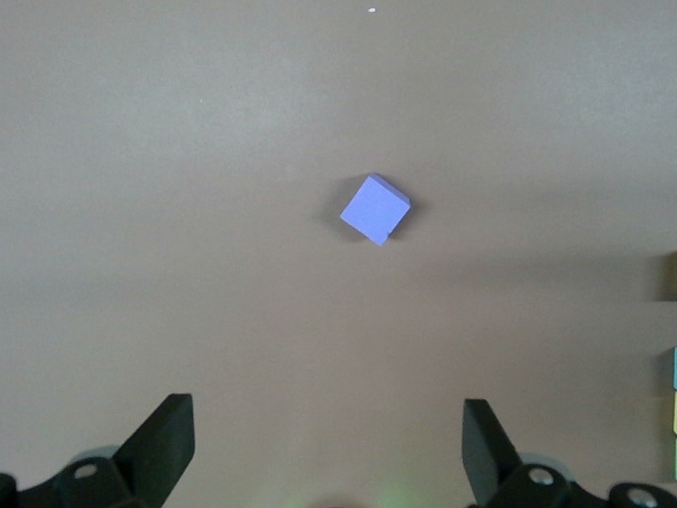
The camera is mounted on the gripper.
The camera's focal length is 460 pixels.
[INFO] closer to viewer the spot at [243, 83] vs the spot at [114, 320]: The spot at [243, 83].
